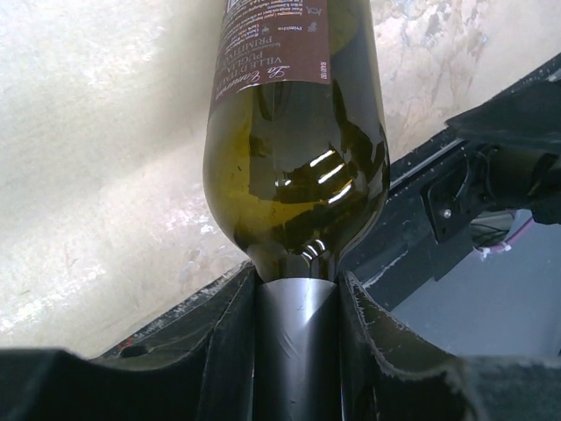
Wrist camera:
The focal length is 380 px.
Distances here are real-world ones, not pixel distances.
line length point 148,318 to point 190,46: 18.7 cm
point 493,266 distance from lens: 44.9 cm
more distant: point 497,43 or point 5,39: Point 497,43
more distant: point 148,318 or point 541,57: Point 541,57
